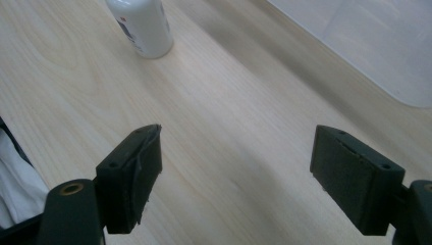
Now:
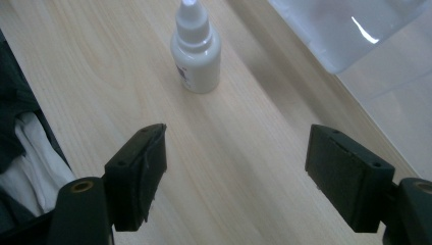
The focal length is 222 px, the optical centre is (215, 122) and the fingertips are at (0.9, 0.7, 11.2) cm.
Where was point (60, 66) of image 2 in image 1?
[9, 58]
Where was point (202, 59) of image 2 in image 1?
[139, 2]
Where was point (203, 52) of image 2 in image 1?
out of view
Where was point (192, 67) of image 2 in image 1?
[129, 15]
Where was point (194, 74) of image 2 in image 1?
[135, 24]
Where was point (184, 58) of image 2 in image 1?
[121, 6]
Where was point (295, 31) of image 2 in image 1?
out of view
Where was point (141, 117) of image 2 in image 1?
[97, 93]
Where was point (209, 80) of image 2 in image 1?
[157, 35]
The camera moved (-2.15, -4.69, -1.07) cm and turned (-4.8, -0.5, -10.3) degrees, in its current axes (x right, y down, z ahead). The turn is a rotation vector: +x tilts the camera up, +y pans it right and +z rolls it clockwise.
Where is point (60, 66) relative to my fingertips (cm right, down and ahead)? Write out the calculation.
In image 1: (9, 58)
Lens distortion: small
Corrected for the turn = (9, 58) rotated by (4.8, 0.5, 10.3) degrees = (22, 1)
Shift in y = 1 - 66 = -65 px
Pixels from centre = 1 - 122 = -121 px
Depth = (focal length × move down - pixels from centre × move ahead) / shift = (222 × (-4.69) - (-121) × (-1.07)) / (-65) = (-1041.18 - 129.47) / (-65) = -1170.65 / (-65) = 18.0 cm
Right of the camera = (x - centre x) × depth / focal length = (60 - 215) × 18.0 / 222 = -12.6 cm
Down from the camera = (y - centre y) × depth / focal length = (66 - 122) × 18.0 / 222 = -4.5 cm
Offset = (right, down, depth) - fingertips = (-12.6, -4.5, 18.0) - (0.9, 0.7, 11.2) = (-13.5, -5.2, 6.8) cm
Would the fingertips close on that exact spot? no
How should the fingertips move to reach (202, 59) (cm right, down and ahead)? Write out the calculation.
In image 1: (139, 2)
Lens distortion: small
Corrected for the turn = (139, 2) rotated by (4.8, 0.5, 10.3) degrees = (163, -35)
Shift in y = -35 - 59 = -94 px
Pixels from centre = -35 - 122 = -157 px
Depth = (focal length × move down - pixels from centre × move ahead) / shift = (222 × (-4.69) - (-157) × (-1.07)) / (-94) = (-1041.18 - 167.99) / (-94) = -1209.17 / (-94) = 12.9 cm
Right of the camera = (x - centre x) × depth / focal length = (202 - 215) × 12.9 / 222 = -0.8 cm
Down from the camera = (y - centre y) × depth / focal length = (59 - 122) × 12.9 / 222 = -3.7 cm
Offset = (right, down, depth) - fingertips = (-0.8, -3.7, 12.9) - (0.9, 0.7, 11.2) = (-1.7, -4.4, 1.7) cm
Would the fingertips close on that exact spot? no
